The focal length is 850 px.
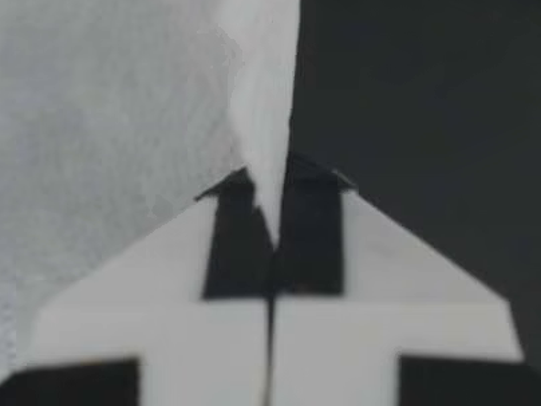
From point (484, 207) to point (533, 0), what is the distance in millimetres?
75

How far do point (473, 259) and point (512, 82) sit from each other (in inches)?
2.32

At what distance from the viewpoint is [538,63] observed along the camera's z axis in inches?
10.17

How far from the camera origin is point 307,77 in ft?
0.75

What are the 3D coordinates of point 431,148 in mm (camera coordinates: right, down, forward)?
(45, -15, 237)

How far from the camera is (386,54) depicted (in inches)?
9.54

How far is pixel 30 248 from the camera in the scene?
6.94 inches

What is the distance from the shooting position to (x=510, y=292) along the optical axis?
0.754 feet

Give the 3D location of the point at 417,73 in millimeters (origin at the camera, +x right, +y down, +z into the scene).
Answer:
(42, -37, 244)

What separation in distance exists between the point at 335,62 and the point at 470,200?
0.05 m

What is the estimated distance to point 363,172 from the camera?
227 millimetres

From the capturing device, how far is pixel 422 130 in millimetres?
238

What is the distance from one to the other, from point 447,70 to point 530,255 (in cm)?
5.8

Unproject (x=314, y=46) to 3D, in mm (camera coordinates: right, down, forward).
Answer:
(12, -43, 234)

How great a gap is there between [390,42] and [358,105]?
2.4cm

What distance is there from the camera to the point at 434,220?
229 mm

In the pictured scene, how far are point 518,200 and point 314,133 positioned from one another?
0.06 meters

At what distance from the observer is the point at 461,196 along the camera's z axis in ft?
0.77
